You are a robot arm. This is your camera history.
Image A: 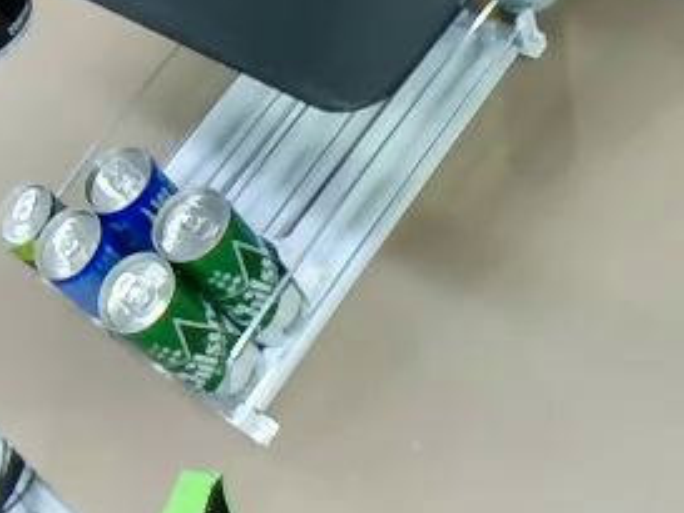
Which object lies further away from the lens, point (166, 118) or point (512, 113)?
point (166, 118)
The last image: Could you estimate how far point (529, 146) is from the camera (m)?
~0.653 m
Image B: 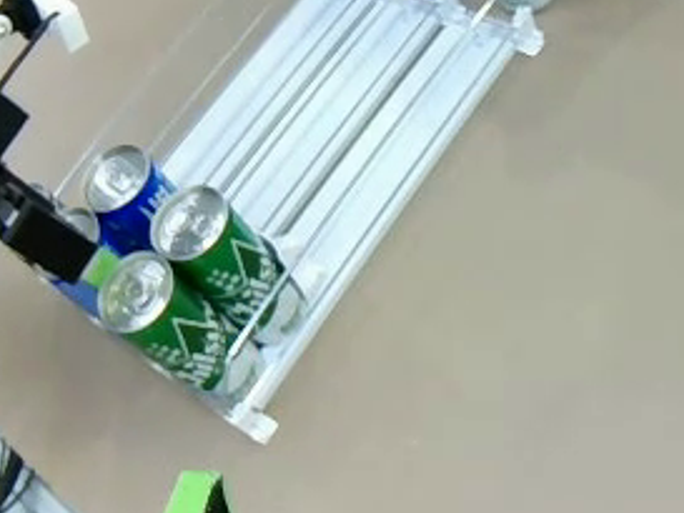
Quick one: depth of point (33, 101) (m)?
~0.877 m
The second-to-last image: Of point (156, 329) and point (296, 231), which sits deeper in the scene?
point (296, 231)
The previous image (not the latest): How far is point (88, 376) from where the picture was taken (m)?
~0.697 m
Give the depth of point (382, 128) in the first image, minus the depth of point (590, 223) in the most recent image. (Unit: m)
0.097 m
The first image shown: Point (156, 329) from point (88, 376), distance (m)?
~0.202 m
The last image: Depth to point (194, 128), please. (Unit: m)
~0.766 m
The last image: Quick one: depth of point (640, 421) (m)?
~0.533 m
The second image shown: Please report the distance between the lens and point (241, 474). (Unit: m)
~0.612 m
